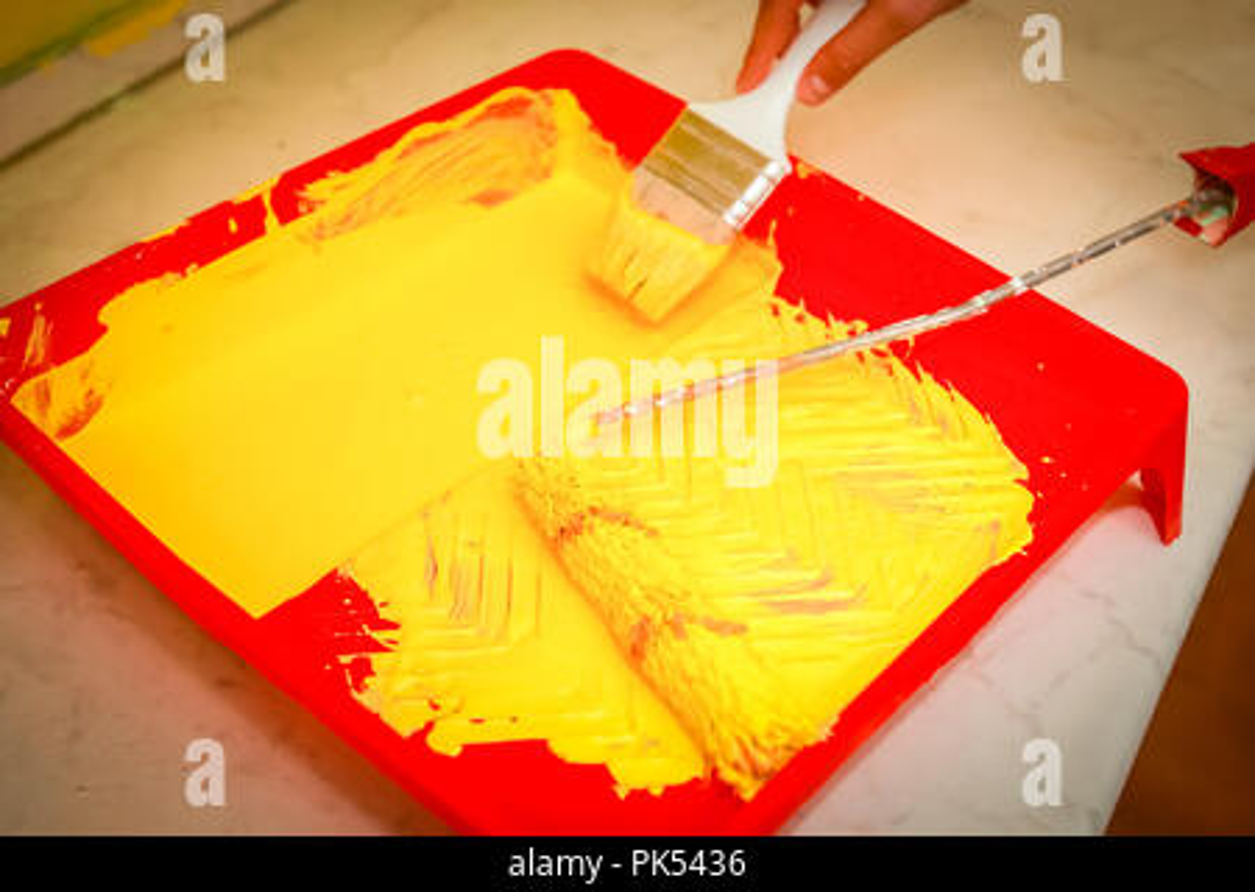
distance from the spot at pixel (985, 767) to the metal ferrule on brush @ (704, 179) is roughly 272 millimeters
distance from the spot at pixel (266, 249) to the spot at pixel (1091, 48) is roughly 478 millimeters
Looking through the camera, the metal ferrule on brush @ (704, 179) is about 650 millimeters away.
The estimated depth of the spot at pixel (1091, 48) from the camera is 847 millimeters.
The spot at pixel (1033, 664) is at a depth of 606 millimeters.
